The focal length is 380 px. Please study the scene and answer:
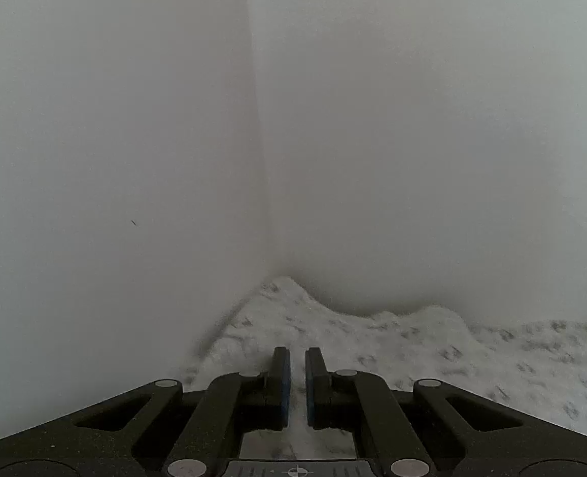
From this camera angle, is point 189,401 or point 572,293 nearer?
point 189,401

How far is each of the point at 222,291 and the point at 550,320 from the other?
0.736 ft

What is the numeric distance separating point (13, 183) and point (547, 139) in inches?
9.67

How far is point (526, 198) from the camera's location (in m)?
0.196

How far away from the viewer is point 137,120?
13.0cm

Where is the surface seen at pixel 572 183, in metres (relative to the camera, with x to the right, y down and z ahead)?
(0.168, -0.036, 0.181)

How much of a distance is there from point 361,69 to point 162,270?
150 millimetres

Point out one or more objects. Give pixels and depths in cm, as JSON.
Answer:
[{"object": "plain white wall", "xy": [62, 146], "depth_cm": 9.9}]

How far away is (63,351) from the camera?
0.328ft

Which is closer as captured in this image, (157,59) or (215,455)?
(215,455)

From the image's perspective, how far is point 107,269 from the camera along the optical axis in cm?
12.1

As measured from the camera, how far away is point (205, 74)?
0.167 metres

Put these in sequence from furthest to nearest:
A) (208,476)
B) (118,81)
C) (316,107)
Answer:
(316,107) → (118,81) → (208,476)

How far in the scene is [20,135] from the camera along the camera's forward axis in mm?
84

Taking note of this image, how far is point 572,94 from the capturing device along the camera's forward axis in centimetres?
16.1

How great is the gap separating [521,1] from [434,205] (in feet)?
0.449

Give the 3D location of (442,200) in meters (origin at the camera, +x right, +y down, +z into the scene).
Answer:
(0.089, -0.023, 0.213)

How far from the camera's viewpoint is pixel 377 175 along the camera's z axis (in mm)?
219
